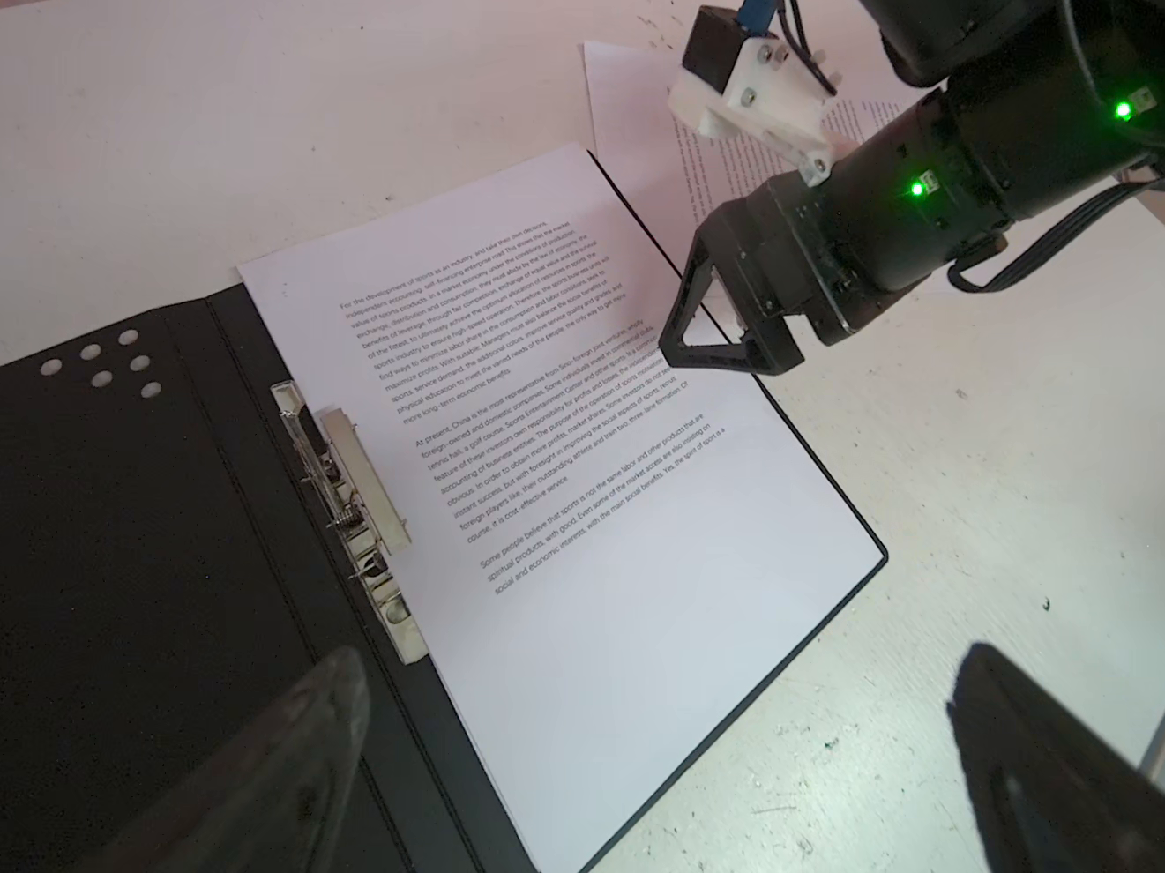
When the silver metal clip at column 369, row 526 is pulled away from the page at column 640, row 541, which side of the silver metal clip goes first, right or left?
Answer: left
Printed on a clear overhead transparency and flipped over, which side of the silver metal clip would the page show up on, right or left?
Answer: left
